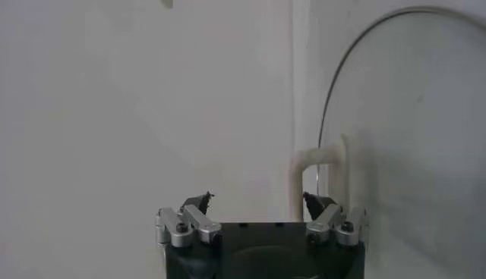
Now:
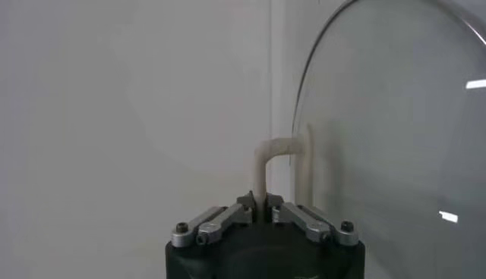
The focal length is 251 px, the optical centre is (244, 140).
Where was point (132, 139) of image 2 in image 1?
[160, 147]
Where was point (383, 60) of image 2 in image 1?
[419, 77]
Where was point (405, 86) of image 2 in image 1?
[444, 103]
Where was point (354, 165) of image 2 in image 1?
[389, 176]
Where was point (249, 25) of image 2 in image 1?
[271, 35]
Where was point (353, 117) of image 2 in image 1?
[387, 130]
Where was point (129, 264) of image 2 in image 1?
[158, 268]
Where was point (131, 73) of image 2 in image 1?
[160, 84]
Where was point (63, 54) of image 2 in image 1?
[97, 68]
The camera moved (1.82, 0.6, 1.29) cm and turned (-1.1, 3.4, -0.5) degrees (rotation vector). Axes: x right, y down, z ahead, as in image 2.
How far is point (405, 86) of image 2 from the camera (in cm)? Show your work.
Same point in image 1: (444, 103)
Lens distortion: small
Corrected for the turn = (444, 103) rotated by (1.1, -3.4, 0.5) degrees = (422, 101)
Shift in x = 422 - 405 = 17 px
Pixels from centre = 422 - 244 = 178 px
Depth = (focal length * move right - pixels from centre * move ahead) / shift = (251 * 1.82 - 178 * 1.29) / 17 = (456.82 - 229.62) / 17 = 227.2 / 17 = 13.4 cm
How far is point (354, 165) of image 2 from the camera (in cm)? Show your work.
Same point in image 1: (389, 176)
Lens distortion: small
Corrected for the turn = (389, 176) rotated by (1.1, -3.4, 0.5) degrees = (369, 171)
Shift in x = 369 - 354 = 15 px
Pixels from centre = 369 - 244 = 125 px
Depth = (focal length * move right - pixels from centre * move ahead) / shift = (251 * 1.82 - 125 * 1.29) / 15 = (456.82 - 161.25) / 15 = 295.57 / 15 = 19.7 cm
